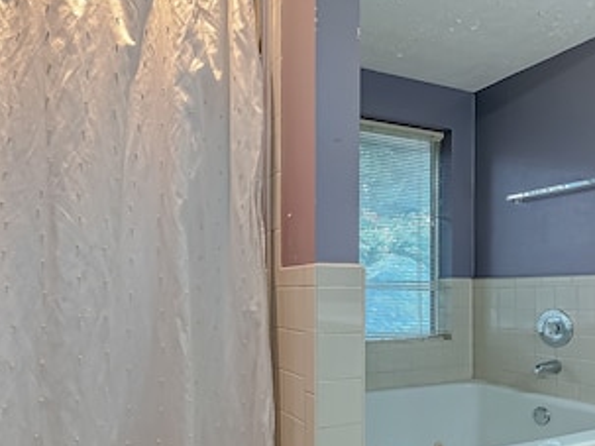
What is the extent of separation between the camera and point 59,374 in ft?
3.46

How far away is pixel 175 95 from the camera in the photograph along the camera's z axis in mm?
1268

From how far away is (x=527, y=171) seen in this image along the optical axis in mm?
2619

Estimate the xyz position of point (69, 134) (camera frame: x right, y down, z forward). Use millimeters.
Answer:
(-518, -193, 1140)

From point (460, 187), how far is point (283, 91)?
1.77m

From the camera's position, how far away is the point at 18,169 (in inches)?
42.4

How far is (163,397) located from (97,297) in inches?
11.3

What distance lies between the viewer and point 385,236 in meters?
2.67

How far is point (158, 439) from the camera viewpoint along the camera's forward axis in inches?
44.6

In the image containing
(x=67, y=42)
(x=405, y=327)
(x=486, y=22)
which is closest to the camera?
(x=67, y=42)

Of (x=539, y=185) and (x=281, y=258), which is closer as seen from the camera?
(x=281, y=258)

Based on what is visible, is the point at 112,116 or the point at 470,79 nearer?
the point at 112,116

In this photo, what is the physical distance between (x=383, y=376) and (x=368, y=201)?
899 mm

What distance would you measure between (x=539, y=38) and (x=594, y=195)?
0.73m

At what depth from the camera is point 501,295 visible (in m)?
2.69

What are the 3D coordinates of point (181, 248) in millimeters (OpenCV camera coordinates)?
(-284, 68, 1203)

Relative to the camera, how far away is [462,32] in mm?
2317

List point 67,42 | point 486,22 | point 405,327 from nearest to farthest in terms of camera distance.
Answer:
point 67,42, point 486,22, point 405,327

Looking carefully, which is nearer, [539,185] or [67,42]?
[67,42]

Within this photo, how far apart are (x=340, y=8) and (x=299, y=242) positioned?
0.58 metres

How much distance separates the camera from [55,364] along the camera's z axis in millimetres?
1054

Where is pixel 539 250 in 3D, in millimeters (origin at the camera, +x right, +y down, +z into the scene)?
(1169, 154, 2534)

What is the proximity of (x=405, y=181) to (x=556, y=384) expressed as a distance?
4.05 feet
